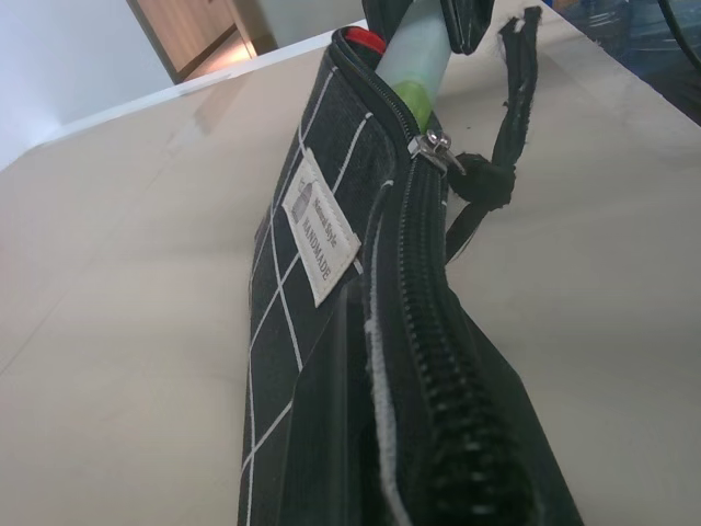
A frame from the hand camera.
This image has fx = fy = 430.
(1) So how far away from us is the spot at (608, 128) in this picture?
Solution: Roughly 0.239 metres
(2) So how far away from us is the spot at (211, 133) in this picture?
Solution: Roughly 0.481 metres
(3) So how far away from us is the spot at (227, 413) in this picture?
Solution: Roughly 0.184 metres
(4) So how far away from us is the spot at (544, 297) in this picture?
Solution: Roughly 0.171 metres
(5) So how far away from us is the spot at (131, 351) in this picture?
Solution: Roughly 0.239 metres
